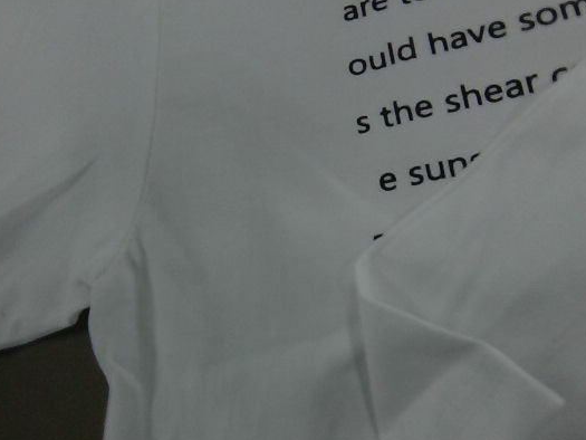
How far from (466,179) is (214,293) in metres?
0.096

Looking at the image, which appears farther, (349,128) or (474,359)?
(349,128)

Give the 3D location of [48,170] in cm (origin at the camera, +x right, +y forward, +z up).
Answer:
(-10.3, 22.2, 2.1)

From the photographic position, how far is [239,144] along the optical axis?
0.198 meters

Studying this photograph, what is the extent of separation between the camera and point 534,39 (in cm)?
17.3

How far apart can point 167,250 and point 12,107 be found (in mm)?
108

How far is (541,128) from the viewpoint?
0.165m

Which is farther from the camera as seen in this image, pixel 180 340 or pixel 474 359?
pixel 180 340

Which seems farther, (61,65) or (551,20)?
(61,65)

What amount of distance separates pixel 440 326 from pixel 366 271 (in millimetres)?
29

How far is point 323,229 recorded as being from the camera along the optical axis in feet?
0.591

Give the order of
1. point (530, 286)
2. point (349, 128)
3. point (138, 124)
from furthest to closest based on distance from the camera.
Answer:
point (138, 124), point (349, 128), point (530, 286)

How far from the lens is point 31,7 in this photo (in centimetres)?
24.5

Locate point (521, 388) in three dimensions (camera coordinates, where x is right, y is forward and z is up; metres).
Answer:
(0.067, 0.150, -0.050)

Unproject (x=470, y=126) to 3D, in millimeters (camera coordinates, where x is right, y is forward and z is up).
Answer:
(60, 173, 32)

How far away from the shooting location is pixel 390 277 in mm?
169

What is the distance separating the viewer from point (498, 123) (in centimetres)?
17.1

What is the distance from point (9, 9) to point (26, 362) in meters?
0.165

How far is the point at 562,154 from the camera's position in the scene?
0.529ft

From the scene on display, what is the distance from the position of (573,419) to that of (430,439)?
41mm

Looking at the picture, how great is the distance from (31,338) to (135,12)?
0.469 feet

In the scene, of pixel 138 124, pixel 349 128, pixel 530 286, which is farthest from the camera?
pixel 138 124

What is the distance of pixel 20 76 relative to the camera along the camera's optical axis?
23.8 cm
